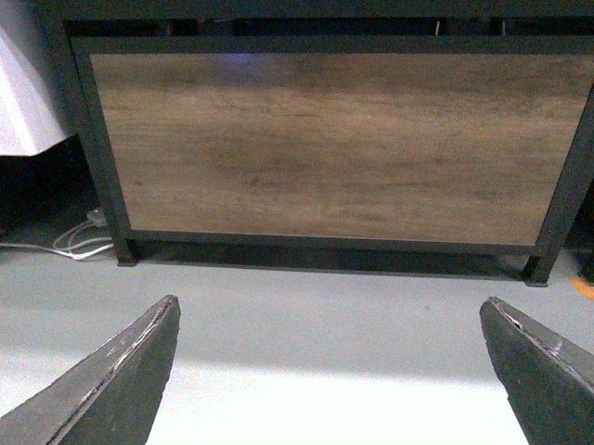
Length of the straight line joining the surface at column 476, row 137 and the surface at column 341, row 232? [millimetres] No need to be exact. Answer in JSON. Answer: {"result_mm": 328}
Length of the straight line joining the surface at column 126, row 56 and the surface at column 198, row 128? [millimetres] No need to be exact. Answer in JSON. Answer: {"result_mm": 174}
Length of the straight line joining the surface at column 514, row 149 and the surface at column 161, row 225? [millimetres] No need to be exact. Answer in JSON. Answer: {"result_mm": 761}
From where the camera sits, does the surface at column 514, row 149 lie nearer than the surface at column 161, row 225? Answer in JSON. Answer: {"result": true}
